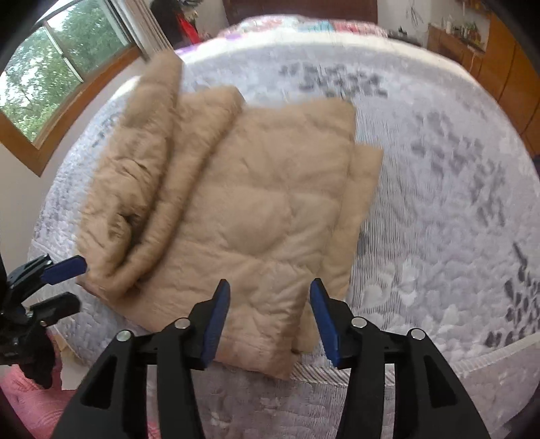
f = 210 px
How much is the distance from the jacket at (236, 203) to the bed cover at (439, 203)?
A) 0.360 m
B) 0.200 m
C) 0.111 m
B
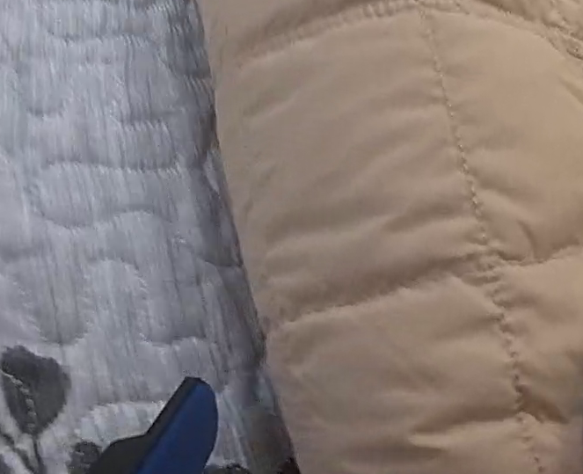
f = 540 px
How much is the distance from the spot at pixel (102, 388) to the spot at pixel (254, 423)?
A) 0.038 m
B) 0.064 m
A
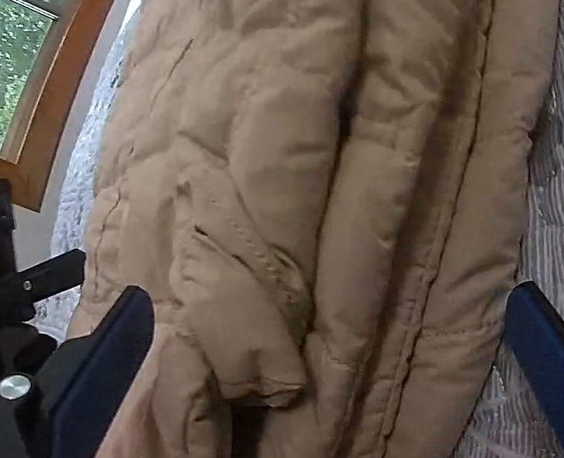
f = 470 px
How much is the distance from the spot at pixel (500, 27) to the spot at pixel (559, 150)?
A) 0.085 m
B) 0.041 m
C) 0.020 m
B
